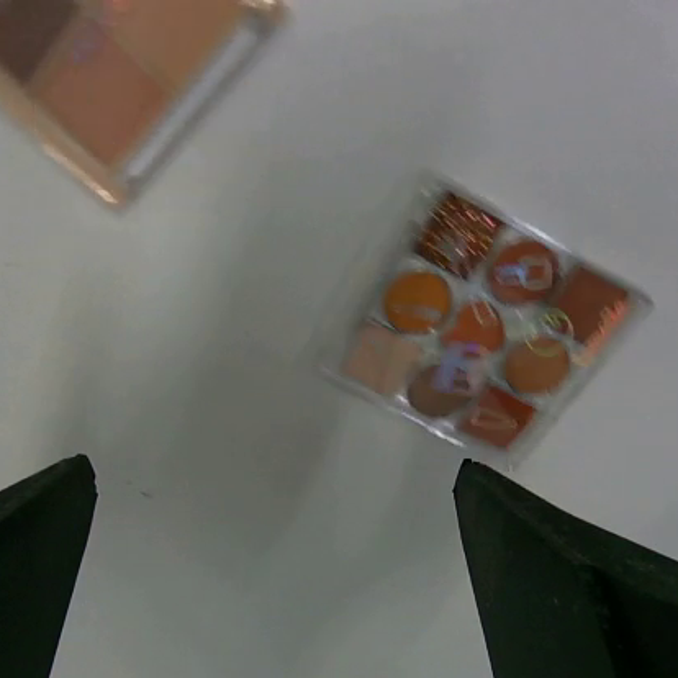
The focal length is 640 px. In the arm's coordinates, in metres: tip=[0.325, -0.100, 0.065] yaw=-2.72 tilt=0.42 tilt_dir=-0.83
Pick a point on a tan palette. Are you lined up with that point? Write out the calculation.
Tan palette: at (92, 74)
Going straight down, the gripper lands at: (305, 369)
Offset right in the image ≈ -0.052 m
Offset up in the image ≈ 0.082 m
Image right, in the arm's axes = (cos(yaw), sin(yaw)) = (cos(-2.72), sin(-2.72)) = (-0.912, -0.409)
Image up, in the arm's axes = (-sin(yaw), cos(yaw)) = (0.409, -0.912)
Move = offset right × image right + offset up × image up = -0.052 × (-0.912, -0.409) + 0.082 × (0.409, -0.912) = (0.081, -0.054) m
Target = tip + move = (0.325, -0.100) + (0.081, -0.054) = (0.406, -0.154) m
Distance to move = √(0.081² + (-0.054)²) = 0.097 m
Lined up (within 0.02 m)? 0.097 ≥ 0.02, so no
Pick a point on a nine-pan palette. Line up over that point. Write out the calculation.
Nine-pan palette: at (480, 320)
Going straight down, the gripper lands at: (305, 369)
Offset right in the image ≈ 0.051 m
Offset up in the image ≈ 0.018 m
Image right, in the arm's axes = (cos(yaw), sin(yaw)) = (cos(-2.72), sin(-2.72)) = (-0.912, -0.409)
Image up, in the arm's axes = (-sin(yaw), cos(yaw)) = (0.409, -0.912)
Move = offset right × image right + offset up × image up = 0.051 × (-0.912, -0.409) + 0.018 × (0.409, -0.912) = (-0.039, -0.037) m
Target = tip + move = (0.325, -0.100) + (-0.039, -0.037) = (0.286, -0.137) m
Distance to move = √((-0.039)² + (-0.037)²) = 0.054 m
Lined up before the move (within 0.02 m)? 0.054 ≥ 0.02, so no
